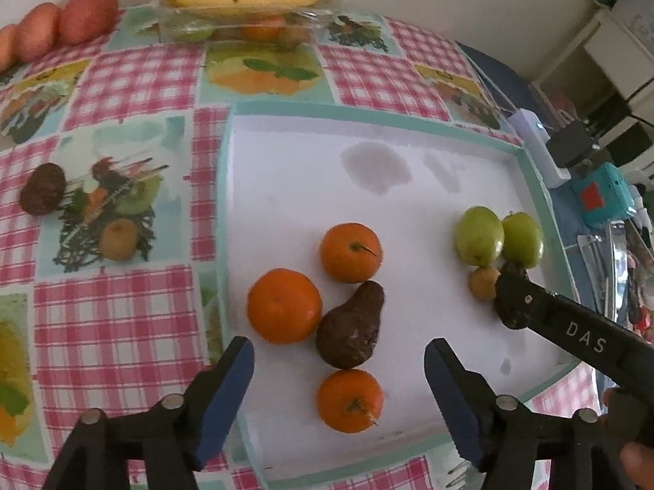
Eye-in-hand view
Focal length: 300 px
> Based on the image, is the dark brown wrinkled fruit near x=346, y=339 less than 2 centimeters across? Reply YES or NO.
NO
> In the wrist camera image, does the white tray near x=285, y=183 need to be moved right or left to be at the small brown fruit near x=121, y=236?
left
> In the image, should the white tray near x=285, y=183 move up or down to reach the dark brown wrinkled fruit near x=346, y=339?
down
> Which direction, right or left, would a robot push the small brown fruit near x=121, y=236 to get it to the dark brown wrinkled fruit near x=346, y=339?
right
